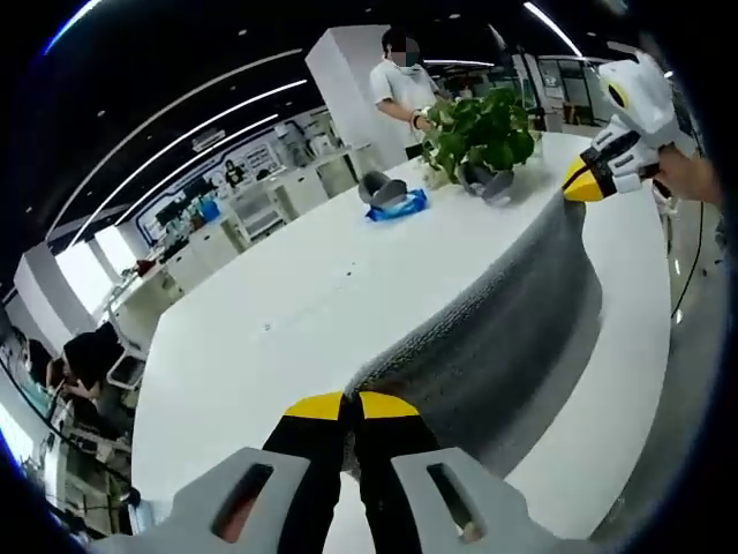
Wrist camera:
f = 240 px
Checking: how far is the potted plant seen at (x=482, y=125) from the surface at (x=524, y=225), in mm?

~287mm

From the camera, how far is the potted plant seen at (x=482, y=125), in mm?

The potted plant seen at (x=482, y=125) sits about 473mm away.

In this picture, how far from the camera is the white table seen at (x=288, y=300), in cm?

51.5cm.

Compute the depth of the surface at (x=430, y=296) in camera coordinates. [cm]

Approximately 37.7cm.

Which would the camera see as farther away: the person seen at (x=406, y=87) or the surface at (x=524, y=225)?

The person seen at (x=406, y=87), I'd say.

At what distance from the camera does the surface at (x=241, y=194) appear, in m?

I'd say 2.355m.

